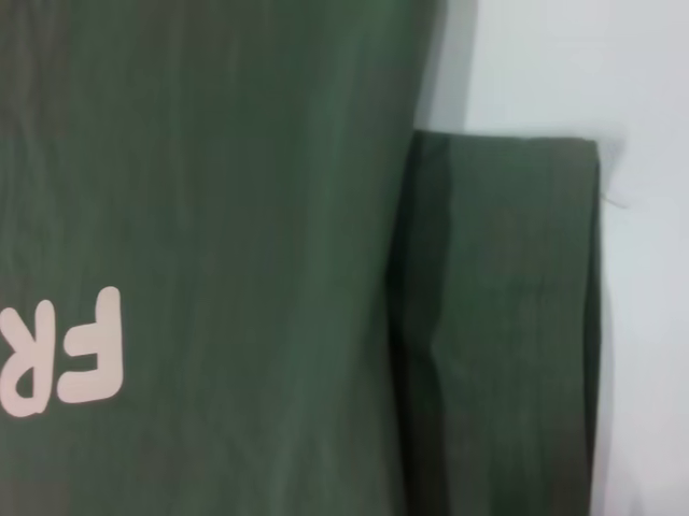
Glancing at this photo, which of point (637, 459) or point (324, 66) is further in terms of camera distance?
point (324, 66)

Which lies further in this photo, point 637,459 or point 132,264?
point 132,264

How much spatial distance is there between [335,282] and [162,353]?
86mm

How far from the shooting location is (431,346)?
21.9 centimetres

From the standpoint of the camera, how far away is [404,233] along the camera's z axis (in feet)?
0.753

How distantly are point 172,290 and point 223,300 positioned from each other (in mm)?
28

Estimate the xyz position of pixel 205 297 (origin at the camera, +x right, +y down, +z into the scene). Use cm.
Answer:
(-5.7, 1.5, 25.6)

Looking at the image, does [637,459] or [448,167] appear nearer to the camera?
[637,459]

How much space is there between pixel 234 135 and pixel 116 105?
0.069 m

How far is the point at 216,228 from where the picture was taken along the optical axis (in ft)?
0.848

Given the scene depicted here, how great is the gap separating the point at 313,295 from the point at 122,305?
0.314 feet

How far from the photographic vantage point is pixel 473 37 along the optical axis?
23.3cm

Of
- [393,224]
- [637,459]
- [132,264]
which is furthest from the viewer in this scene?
[132,264]

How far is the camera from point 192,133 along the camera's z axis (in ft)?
0.905

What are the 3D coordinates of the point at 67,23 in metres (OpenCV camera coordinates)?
(-0.138, -0.115, 0.320)

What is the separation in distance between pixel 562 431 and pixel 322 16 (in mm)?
175

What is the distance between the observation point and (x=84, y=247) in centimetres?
29.0

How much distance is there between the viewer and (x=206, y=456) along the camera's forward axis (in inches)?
9.52

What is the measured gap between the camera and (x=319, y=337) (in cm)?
22.4

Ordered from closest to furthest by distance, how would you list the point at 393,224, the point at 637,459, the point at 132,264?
1. the point at 637,459
2. the point at 393,224
3. the point at 132,264

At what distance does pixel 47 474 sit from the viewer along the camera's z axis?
27.5 cm

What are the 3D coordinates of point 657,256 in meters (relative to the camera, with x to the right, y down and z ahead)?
(0.091, -0.001, 0.196)

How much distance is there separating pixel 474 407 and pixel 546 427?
0.074 feet
